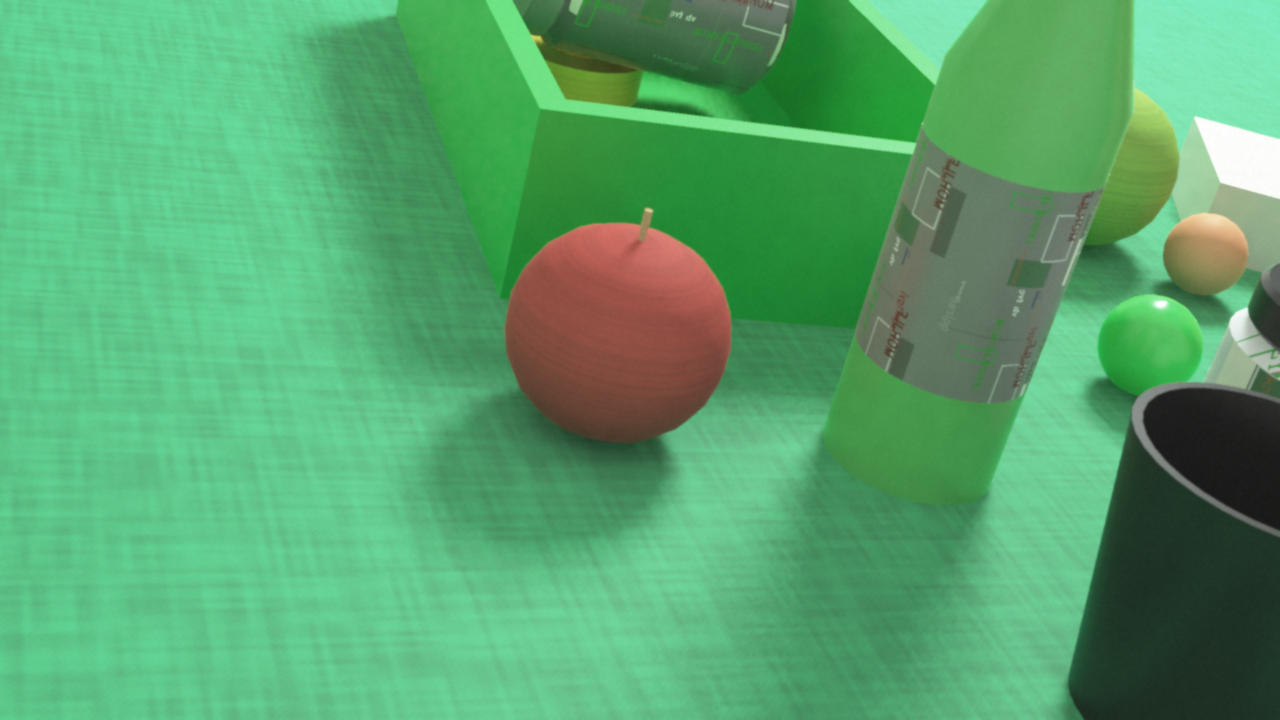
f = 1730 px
Of the spot at pixel x=1009, y=683 and the ball near x=1149, y=344, which is a longer way from the camera?
ball near x=1149, y=344

Distance, the spot at pixel x=49, y=700 to the ball near x=1149, y=344? (Unit: centimetres) Just the number.
42.6

Is the spot at pixel x=49, y=700 less than 50 centimetres away from where the picture was taken? Reply YES or NO.
YES

Which would the camera see as farther away: the spot at pixel x=527, y=74 or the spot at pixel x=1212, y=58?
spot at pixel x=1212, y=58

Which has the larger depth value, the spot at pixel x=1180, y=197 or the spot at pixel x=610, y=454?
spot at pixel x=1180, y=197

What's the camera depth reading for the spot at pixel x=1199, y=447? (Unit: centimetres) Just the number.
49.6

Estimate the real-world distance between the spot at pixel x=1212, y=58 and the spot at pixel x=1199, y=447. (Unit: centimetres) Just the number.
76.0

